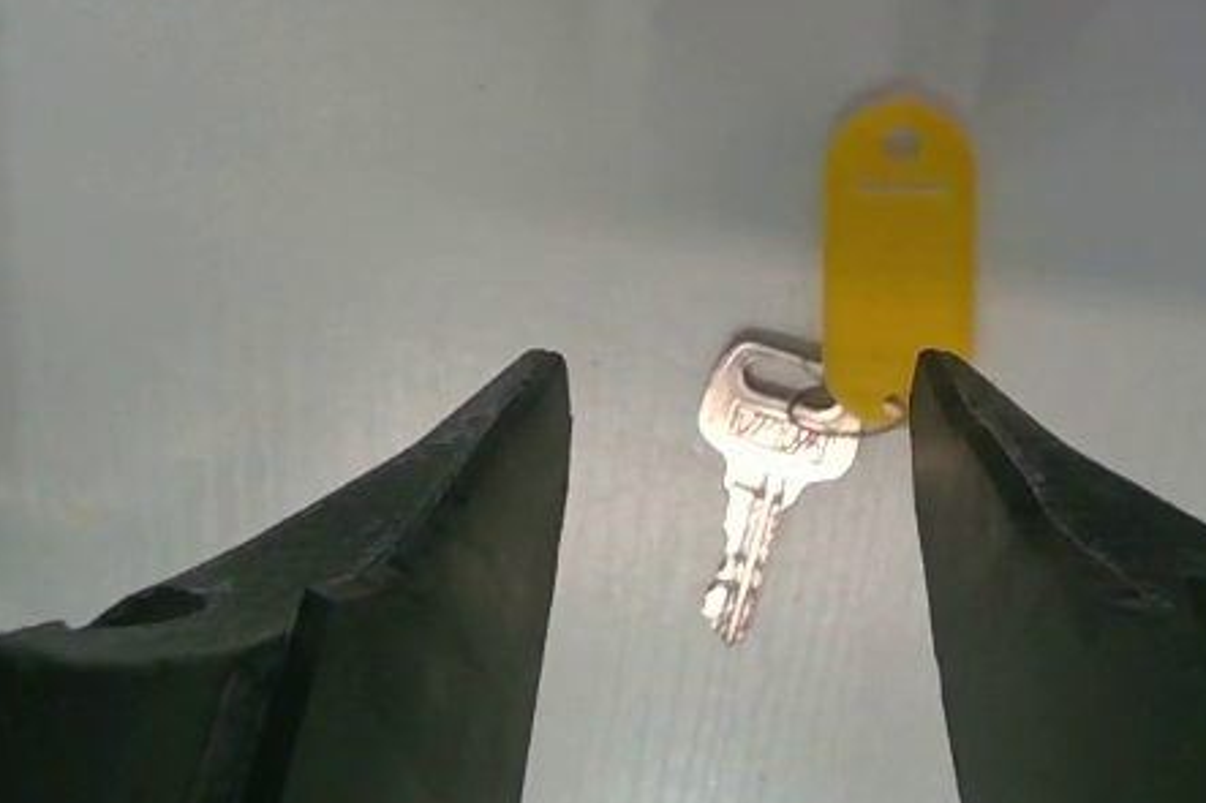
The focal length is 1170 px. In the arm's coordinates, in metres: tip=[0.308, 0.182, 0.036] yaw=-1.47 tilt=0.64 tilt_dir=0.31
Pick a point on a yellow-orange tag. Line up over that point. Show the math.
Yellow-orange tag: at (897, 208)
Going straight down, the gripper lands at: (769, 296)
Gap right in the image ≈ 0.019 m
Gap up in the image ≈ 0.015 m
Image right, in the arm's axes = (cos(yaw), sin(yaw)) = (cos(-1.47), sin(-1.47)) = (0.101, -0.995)
Image up, in the arm's axes = (-sin(yaw), cos(yaw)) = (0.995, 0.101)
Move = gap right × image right + gap up × image up = 0.019 × (0.101, -0.995) + 0.015 × (0.995, 0.101) = (0.017, -0.017) m
Goal = tip + move = (0.308, 0.182) + (0.017, -0.017) = (0.325, 0.165) m
Distance to move = √(0.017² + (-0.017)²) = 0.024 m
Already lined up (within 0.02 m)? 0.024 ≥ 0.02, so no
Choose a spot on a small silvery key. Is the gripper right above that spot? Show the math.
Small silvery key: at (785, 439)
Going straight down, the gripper lands at: (769, 296)
Gap right in the image ≈ 0.003 m
Gap up in the image ≈ -0.023 m
Image right, in the arm's axes = (cos(yaw), sin(yaw)) = (cos(-1.47), sin(-1.47)) = (0.101, -0.995)
Image up, in the arm's axes = (-sin(yaw), cos(yaw)) = (0.995, 0.101)
Move = gap right × image right + gap up × image up = 0.003 × (0.101, -0.995) + (-0.023) × (0.995, 0.101) = (-0.023, -0.005) m
Goal = tip + move = (0.308, 0.182) + (-0.023, -0.005) = (0.285, 0.177) m
Distance to move = √((-0.023)² + (-0.005)²) = 0.024 m
Lined up (within 0.02 m)? 0.024 ≥ 0.02, so no
